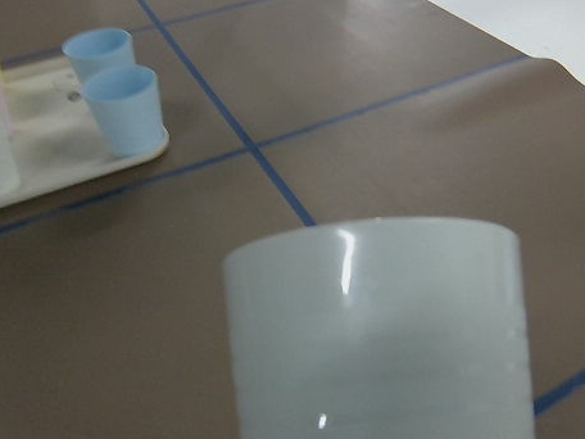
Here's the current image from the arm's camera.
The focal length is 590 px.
1. Check if pixel (399,60) is closer to camera than pixel (108,159). Answer yes or no.
no
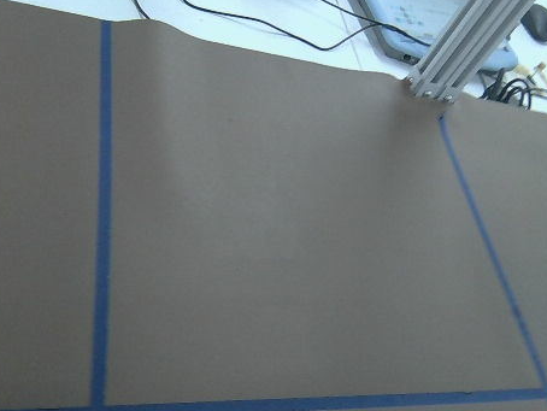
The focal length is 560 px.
2. Check if pixel (139,263) is closer to camera than pixel (10,387). Answer yes or no.
no
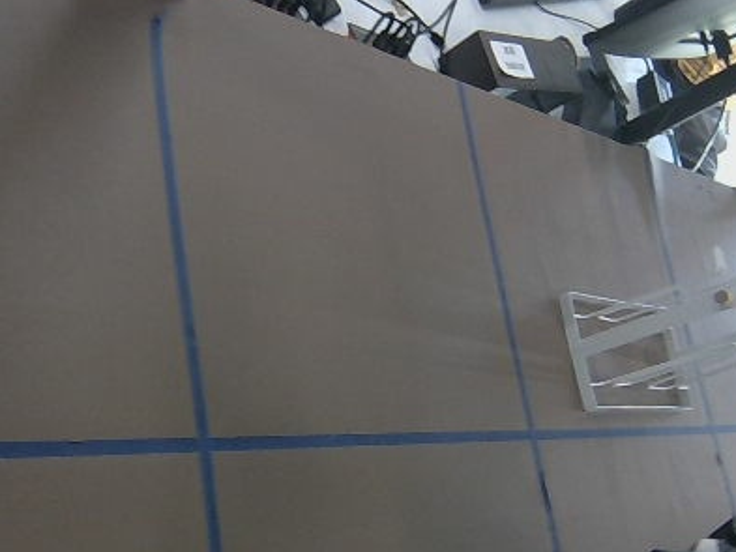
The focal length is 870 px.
3. Check if pixel (521,420) is closer to camera than pixel (551,262). Answer yes or no.
yes
